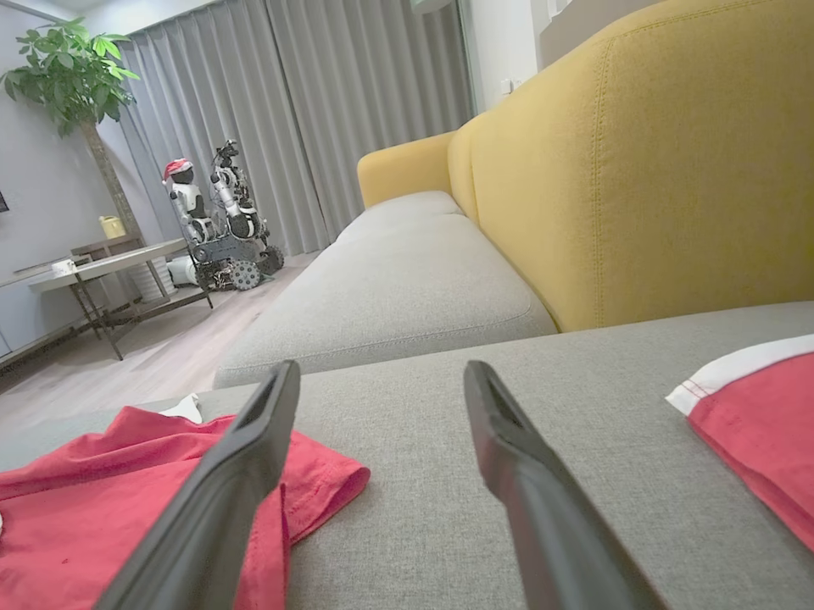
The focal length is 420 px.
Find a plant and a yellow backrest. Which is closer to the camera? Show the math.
Plant: at (72, 77), depth ≈ 267.6 cm
Yellow backrest: at (660, 155), depth ≈ 45.1 cm
Compare the depths: 45.1 < 267.6
Closer: yellow backrest
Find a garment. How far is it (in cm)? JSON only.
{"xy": [83, 501], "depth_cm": 29.0}
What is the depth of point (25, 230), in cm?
254.3
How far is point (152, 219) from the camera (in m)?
3.737
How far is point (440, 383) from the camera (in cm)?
37.8
